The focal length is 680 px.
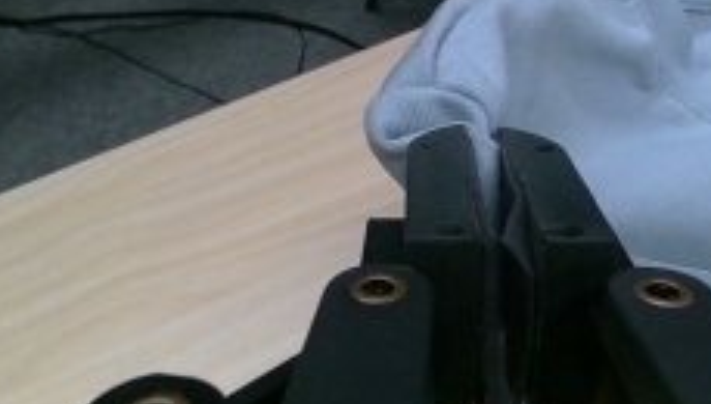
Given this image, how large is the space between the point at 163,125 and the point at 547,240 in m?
1.30

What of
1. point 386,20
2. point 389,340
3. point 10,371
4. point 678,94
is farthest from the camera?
point 386,20

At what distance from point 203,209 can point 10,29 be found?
58.46 inches

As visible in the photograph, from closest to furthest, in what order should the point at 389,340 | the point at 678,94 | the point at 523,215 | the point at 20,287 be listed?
the point at 389,340, the point at 523,215, the point at 678,94, the point at 20,287

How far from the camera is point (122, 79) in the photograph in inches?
55.79

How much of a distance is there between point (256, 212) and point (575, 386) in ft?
0.88

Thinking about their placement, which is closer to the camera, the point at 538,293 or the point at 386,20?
the point at 538,293

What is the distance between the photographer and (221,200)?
347mm

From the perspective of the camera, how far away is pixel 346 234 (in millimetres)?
321

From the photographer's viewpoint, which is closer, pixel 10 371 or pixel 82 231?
pixel 10 371

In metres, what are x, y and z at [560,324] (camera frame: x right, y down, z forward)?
(0.024, 0.014, 0.079)

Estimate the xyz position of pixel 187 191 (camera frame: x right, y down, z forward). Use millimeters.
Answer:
(-84, -6, 355)

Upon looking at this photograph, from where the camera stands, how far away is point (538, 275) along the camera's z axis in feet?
0.26

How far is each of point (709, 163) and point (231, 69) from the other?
1.29 m

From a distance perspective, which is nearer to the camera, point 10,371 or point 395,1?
point 10,371

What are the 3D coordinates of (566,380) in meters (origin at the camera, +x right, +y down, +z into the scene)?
(0.026, 0.021, 0.081)

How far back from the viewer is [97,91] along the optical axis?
4.618 ft

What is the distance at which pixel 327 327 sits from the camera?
0.07 metres

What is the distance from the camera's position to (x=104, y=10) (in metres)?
1.57

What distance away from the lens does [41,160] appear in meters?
1.31

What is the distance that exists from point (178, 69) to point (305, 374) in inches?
55.83

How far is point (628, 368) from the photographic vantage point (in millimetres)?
66

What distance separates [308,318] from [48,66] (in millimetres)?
1383
